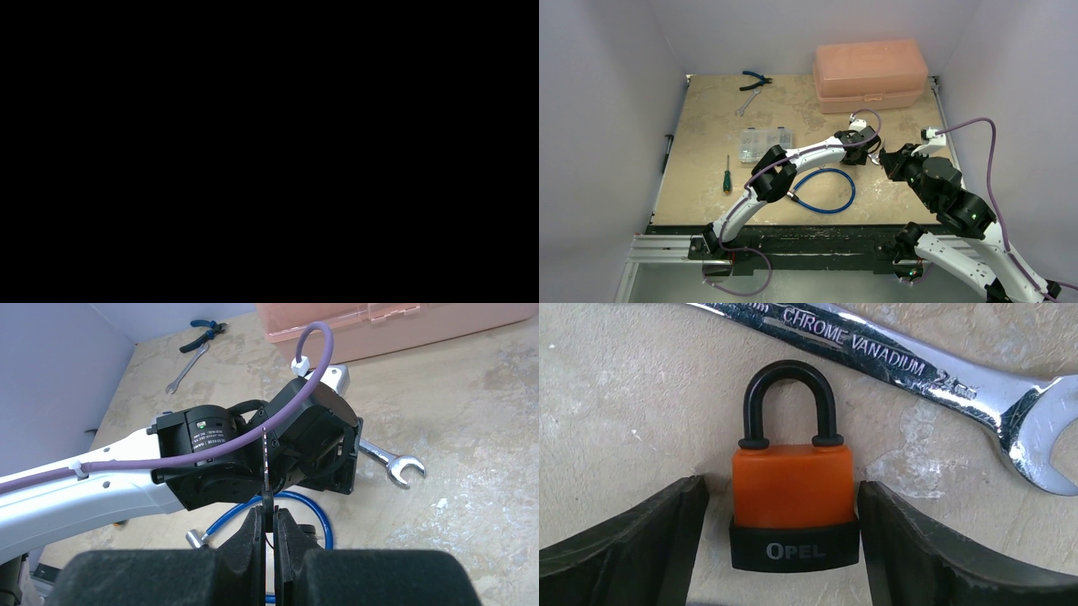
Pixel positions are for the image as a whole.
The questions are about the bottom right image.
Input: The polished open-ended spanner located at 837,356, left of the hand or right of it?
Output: right
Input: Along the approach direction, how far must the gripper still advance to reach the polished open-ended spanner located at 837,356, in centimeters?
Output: 2.8 centimeters
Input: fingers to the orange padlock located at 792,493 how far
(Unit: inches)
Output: 0.7 inches
